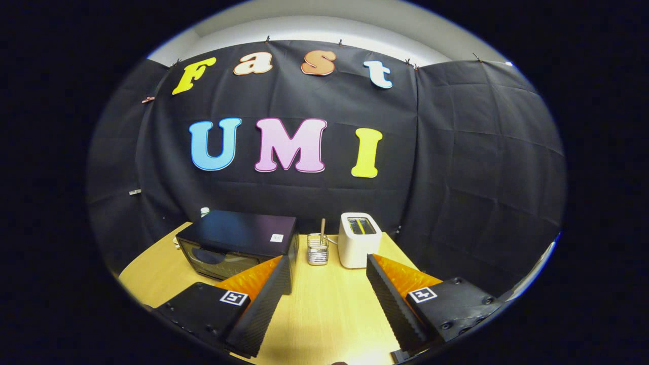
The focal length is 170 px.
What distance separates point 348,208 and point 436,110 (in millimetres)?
926

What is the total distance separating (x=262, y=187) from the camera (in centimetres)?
81.9

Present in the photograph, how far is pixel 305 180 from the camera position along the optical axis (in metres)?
0.863

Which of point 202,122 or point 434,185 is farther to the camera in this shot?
point 434,185

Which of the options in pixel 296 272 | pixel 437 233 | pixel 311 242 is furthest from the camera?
pixel 437 233

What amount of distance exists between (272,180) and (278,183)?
36mm

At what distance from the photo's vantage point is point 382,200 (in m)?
1.001

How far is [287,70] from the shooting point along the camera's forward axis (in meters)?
0.684

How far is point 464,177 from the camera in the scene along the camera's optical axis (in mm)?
673

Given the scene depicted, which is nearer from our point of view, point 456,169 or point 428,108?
point 456,169

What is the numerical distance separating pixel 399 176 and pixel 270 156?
2.555ft

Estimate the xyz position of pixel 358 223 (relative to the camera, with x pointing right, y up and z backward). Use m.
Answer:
(0.106, -0.142, -0.575)

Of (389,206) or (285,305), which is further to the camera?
(389,206)

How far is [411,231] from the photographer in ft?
3.353

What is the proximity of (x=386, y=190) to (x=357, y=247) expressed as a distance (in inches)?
23.96

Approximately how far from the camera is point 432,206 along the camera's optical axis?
885mm

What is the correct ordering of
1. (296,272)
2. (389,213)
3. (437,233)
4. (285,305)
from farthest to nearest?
(389,213), (437,233), (296,272), (285,305)

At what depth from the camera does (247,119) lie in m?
0.719

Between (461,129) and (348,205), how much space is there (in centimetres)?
85.7

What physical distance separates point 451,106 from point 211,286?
1200mm

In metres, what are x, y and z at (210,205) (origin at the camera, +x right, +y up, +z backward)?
(-0.671, -0.106, -0.762)

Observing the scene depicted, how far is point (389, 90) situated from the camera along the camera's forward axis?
0.837m

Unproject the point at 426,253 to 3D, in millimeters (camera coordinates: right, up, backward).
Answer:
(643, -484, -881)
